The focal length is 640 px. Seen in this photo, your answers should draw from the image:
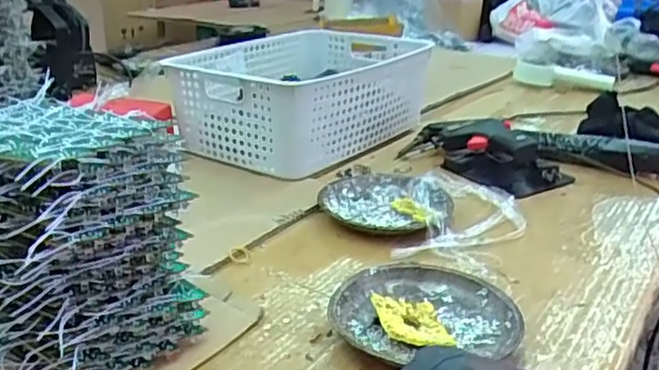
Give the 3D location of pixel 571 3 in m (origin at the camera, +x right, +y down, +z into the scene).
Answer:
(0.568, -0.426, 1.540)

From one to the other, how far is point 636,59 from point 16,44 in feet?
3.805

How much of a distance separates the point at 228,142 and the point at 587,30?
0.943 m

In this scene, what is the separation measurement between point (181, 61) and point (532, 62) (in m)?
0.758

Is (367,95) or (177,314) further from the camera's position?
(367,95)

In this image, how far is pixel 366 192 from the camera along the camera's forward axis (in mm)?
770

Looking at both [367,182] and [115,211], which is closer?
[115,211]

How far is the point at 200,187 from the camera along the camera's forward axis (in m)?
0.787

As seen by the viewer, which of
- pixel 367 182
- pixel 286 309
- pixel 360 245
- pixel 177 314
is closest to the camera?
pixel 177 314

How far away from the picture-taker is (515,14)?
1583 mm

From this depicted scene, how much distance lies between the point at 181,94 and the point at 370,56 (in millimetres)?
380

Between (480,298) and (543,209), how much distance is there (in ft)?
0.743

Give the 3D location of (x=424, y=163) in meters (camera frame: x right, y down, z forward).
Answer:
(0.131, -0.029, 0.890)

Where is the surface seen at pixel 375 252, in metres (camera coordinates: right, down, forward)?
(0.047, 0.068, 0.648)

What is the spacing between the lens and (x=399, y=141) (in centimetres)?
95.8

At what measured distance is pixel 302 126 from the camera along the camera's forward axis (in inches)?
31.38

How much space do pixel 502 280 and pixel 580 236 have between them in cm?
13.9

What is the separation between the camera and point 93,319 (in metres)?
0.412

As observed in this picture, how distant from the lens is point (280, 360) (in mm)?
488

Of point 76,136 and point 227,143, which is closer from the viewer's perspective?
point 76,136

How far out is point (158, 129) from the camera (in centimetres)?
44.4

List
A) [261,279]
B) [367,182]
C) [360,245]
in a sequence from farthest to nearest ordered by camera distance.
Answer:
1. [367,182]
2. [360,245]
3. [261,279]

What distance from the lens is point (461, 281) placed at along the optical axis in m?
0.572
